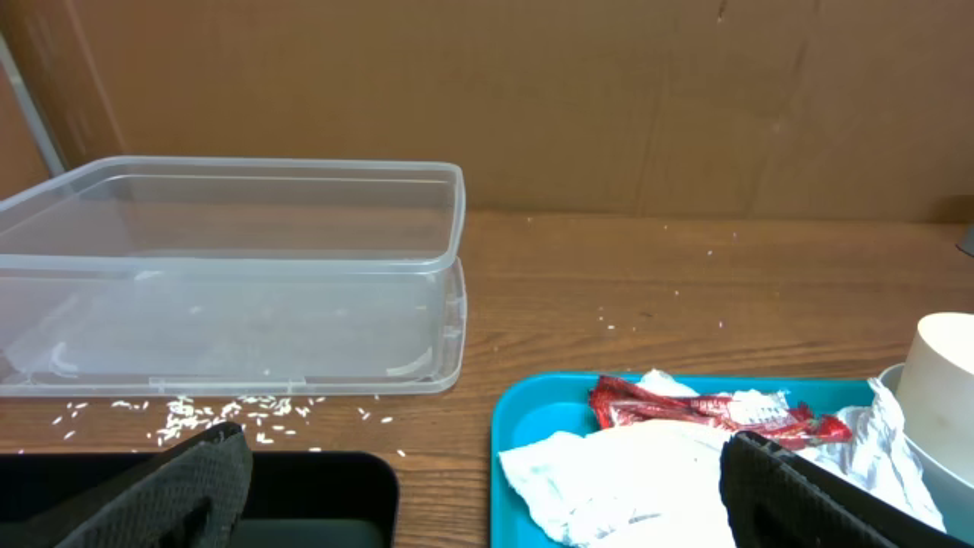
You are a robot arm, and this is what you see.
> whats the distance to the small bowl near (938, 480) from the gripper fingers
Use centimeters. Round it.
About 27 cm straight-line.
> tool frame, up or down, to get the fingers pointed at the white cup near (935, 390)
It's down.
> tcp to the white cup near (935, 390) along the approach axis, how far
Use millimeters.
Roughly 128 mm ahead of the tips.
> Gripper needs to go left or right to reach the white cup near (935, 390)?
Hmm, right.
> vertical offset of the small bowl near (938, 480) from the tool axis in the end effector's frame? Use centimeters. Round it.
It's 12 cm down in the gripper's frame.
